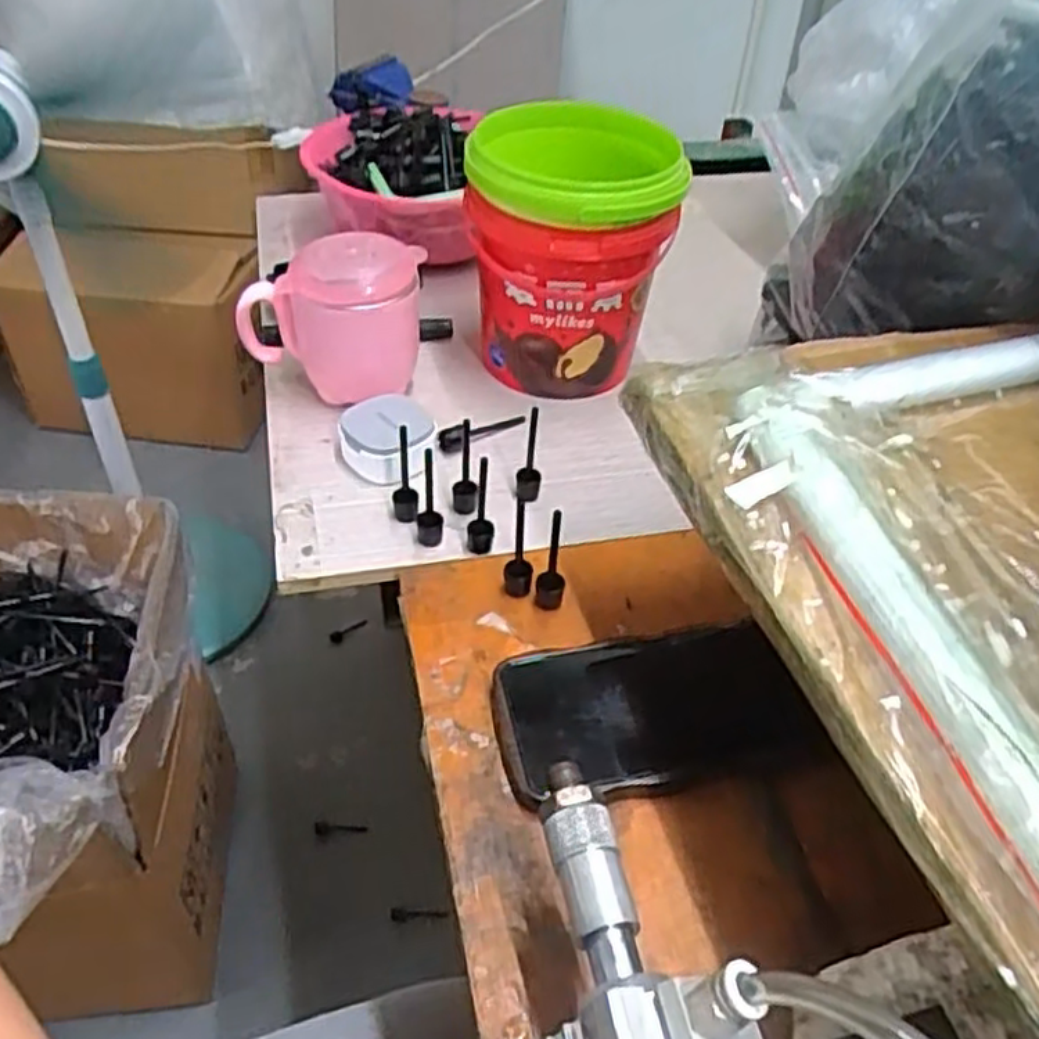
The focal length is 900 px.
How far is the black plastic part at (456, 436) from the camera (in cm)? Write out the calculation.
Edges: (437, 442), (525, 420)
Actual size: about 5.8 cm
Size in the image = sqrt((525 - 437)^2 + (442 - 420)^2) = 91 px
Depth = focal length * actual size / size in the image = 900 * 5.8 / 91 = 57.4 cm
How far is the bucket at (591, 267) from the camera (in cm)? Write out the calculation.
Edges: (578, 101), (578, 398)
Actual size: about 19.8 cm
Size in the image = 398 - 101 = 297 px
Depth = focal length * actual size / size in the image = 900 * 19.8 / 297 = 60.0 cm
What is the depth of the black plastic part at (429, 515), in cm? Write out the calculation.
Edges: (430, 448), (430, 548)
Actual size: about 5.4 cm
Size in the image = 548 - 448 = 100 px
Depth = focal length * actual size / size in the image = 900 * 5.4 / 100 = 48.6 cm
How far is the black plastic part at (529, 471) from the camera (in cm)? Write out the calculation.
Edges: (533, 407), (533, 502)
Actual size: about 5.5 cm
Size in the image = 502 - 407 = 95 px
Depth = focal length * actual size / size in the image = 900 * 5.5 / 95 = 52.1 cm
